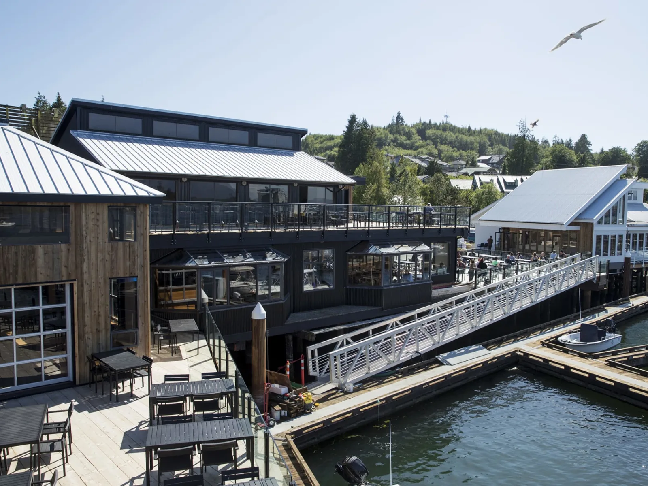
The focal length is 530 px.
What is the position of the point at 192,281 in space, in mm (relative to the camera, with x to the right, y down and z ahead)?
(-4301, 1272, 17640)

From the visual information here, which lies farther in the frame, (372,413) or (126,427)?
(372,413)

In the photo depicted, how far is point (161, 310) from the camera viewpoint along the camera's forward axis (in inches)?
683

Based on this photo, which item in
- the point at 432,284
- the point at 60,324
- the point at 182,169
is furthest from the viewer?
the point at 432,284

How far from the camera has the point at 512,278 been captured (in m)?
25.5

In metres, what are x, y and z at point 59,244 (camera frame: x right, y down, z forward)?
(-6.21, 0.04, 12.71)

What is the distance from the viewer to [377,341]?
2044cm

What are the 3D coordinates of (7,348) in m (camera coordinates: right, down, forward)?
(-7.17, 2.40, 12.31)

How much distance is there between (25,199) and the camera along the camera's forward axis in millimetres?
11964

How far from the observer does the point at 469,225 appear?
1002 inches

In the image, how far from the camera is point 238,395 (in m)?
10.9

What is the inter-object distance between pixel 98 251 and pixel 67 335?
212 cm

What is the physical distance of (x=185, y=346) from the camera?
15.8m

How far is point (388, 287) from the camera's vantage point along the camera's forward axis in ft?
72.6

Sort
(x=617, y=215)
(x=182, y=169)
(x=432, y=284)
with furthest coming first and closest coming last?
1. (x=617, y=215)
2. (x=432, y=284)
3. (x=182, y=169)

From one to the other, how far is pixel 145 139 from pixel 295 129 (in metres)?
7.94

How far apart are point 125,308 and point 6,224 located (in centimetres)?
337

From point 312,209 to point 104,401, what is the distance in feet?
36.4

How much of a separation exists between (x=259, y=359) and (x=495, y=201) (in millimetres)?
61621

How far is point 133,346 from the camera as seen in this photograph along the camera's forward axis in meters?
14.0

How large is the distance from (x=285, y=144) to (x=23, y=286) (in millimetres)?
17335

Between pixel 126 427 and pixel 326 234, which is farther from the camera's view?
pixel 326 234
